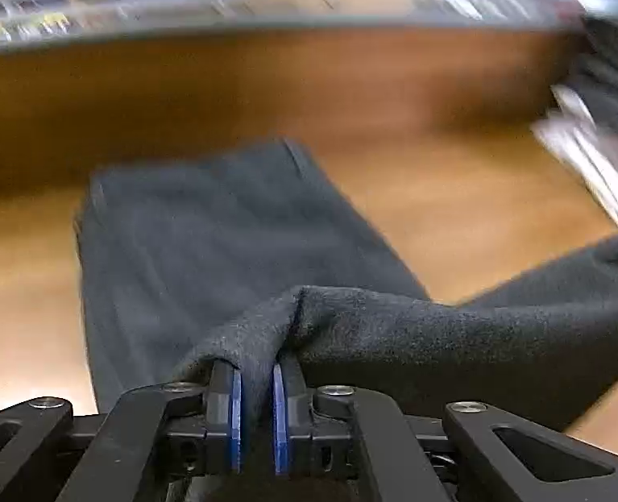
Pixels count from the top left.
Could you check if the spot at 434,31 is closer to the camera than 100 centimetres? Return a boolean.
true
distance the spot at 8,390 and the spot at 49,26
27.4 centimetres
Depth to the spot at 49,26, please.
41.5 centimetres
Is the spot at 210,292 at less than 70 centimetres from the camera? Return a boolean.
true
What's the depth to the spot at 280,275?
40.8 centimetres
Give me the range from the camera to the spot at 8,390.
34.6 centimetres
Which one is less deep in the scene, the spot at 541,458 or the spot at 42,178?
the spot at 541,458
